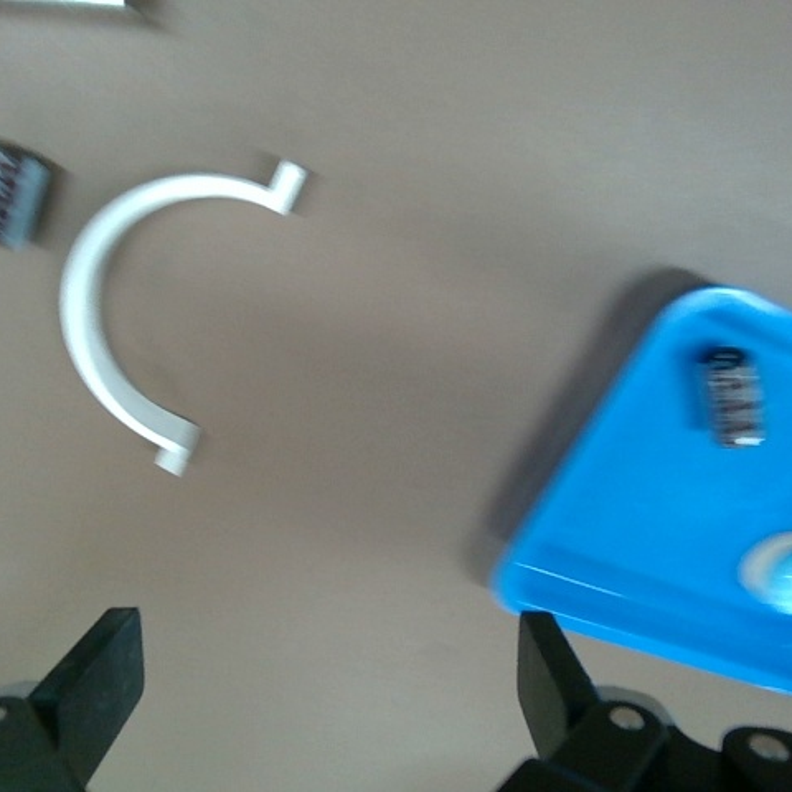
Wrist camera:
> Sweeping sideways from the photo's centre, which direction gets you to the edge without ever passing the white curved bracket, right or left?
Right.
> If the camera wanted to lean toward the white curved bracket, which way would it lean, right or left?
Left.
